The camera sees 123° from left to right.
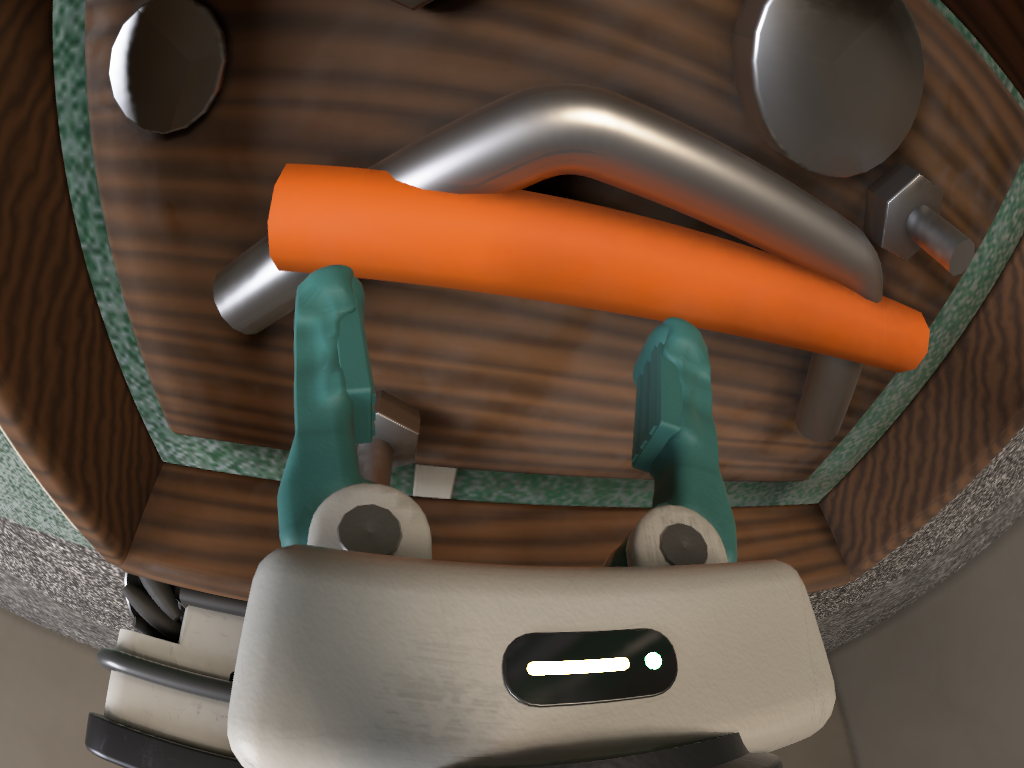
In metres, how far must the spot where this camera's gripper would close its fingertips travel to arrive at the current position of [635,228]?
0.082

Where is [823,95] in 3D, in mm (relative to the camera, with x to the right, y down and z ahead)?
(126, -117, 139)

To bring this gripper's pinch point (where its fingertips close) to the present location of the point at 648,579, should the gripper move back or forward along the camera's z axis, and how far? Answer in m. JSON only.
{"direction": "back", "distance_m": 0.071}

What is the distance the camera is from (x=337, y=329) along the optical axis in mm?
93

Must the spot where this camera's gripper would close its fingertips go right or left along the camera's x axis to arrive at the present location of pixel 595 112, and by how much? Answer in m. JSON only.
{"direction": "right", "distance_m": 0.030}

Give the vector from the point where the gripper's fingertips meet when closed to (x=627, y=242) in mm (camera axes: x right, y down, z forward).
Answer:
(44, -37, 48)

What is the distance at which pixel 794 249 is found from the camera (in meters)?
0.182

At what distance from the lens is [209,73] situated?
0.446 feet

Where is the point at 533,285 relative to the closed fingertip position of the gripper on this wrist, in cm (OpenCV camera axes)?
(0.9, -2.0, 5.1)

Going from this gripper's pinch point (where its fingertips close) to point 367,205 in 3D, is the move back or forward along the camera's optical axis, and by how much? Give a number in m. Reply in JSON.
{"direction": "forward", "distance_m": 0.029}

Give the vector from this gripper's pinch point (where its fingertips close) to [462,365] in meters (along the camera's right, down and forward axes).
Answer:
(-0.026, 0.006, 0.139)

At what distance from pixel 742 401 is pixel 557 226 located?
0.208 m

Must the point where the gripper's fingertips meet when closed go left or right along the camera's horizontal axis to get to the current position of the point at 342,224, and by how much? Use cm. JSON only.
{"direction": "left", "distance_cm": 5.7}

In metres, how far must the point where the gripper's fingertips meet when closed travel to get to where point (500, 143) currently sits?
0.071

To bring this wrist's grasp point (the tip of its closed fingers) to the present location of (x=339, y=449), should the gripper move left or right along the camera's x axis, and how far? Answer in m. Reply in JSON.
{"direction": "left", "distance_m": 0.028}

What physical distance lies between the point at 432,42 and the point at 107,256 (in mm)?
213

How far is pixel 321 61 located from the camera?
0.480 feet

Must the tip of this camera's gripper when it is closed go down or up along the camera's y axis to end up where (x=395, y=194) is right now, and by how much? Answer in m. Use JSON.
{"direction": "up", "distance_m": 0.050}

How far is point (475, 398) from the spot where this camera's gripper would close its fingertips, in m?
0.160

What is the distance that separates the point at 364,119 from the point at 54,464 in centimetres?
20.7
